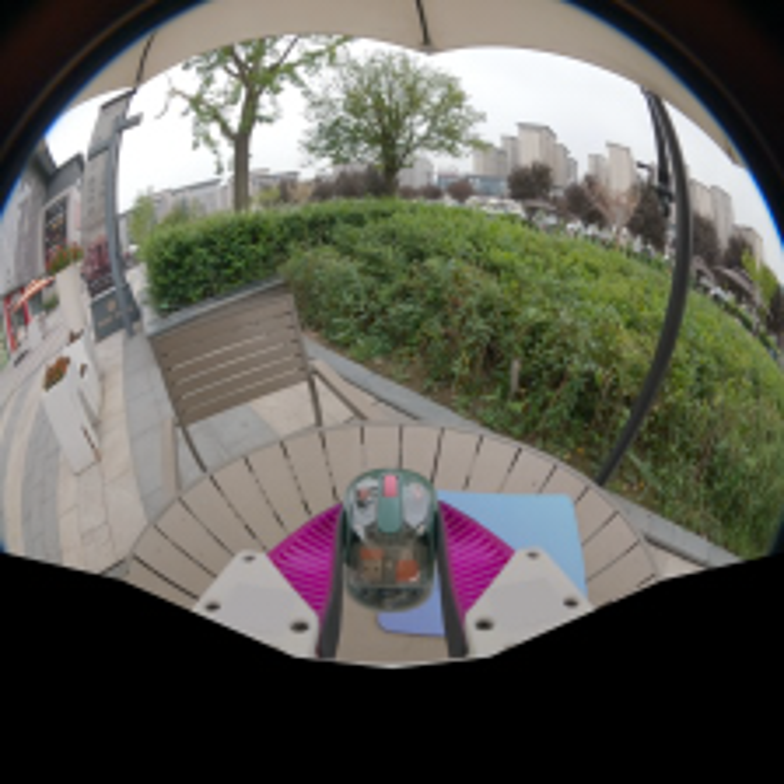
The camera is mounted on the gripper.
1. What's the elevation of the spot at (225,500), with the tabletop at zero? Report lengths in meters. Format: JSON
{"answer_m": 0.000}
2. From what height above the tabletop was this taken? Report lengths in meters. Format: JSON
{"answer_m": 0.365}
